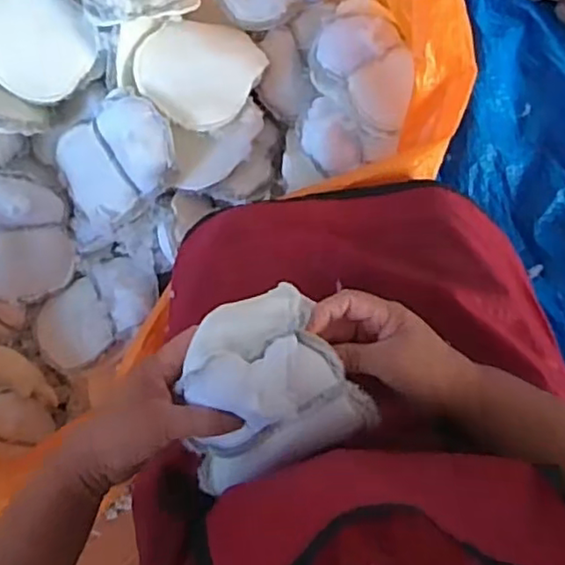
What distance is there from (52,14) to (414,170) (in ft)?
1.56

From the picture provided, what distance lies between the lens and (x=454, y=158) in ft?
3.19

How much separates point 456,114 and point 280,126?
27.6 centimetres

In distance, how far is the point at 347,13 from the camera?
2.785 feet

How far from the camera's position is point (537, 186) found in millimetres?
977

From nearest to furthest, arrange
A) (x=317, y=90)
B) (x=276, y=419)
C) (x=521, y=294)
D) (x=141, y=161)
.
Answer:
(x=276, y=419) < (x=521, y=294) < (x=141, y=161) < (x=317, y=90)

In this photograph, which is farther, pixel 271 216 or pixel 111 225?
pixel 111 225

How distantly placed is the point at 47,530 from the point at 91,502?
1.54 inches

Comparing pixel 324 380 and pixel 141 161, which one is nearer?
pixel 324 380

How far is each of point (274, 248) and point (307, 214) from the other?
5.2 centimetres

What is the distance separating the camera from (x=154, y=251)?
84.0 cm

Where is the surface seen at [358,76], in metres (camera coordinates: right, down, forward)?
(0.098, -0.268, 0.812)

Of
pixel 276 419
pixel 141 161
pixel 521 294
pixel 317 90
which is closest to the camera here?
pixel 276 419

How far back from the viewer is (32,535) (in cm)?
40.1

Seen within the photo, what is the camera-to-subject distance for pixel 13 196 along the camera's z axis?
0.78m

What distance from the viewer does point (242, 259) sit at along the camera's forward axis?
65.3 centimetres

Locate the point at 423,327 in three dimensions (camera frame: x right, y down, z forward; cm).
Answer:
(10.8, 3.4, 48.0)

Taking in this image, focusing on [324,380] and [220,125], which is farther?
[220,125]

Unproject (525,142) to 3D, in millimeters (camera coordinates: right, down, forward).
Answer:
(379, -218, 980)

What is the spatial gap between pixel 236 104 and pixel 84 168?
0.21m

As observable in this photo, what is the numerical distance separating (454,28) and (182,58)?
1.082 feet

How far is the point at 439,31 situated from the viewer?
0.69 meters

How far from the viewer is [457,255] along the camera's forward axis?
623 mm
